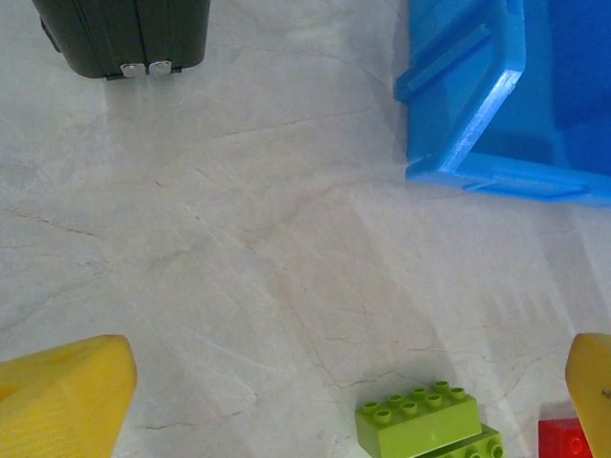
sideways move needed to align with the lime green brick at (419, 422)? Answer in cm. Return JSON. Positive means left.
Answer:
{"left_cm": -3.9}
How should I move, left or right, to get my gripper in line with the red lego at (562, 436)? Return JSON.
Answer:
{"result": "right"}
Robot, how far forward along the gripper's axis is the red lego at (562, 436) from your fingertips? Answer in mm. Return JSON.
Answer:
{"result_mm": 113}
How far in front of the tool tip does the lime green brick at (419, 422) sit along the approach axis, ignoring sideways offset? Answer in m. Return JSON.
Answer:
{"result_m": 0.086}
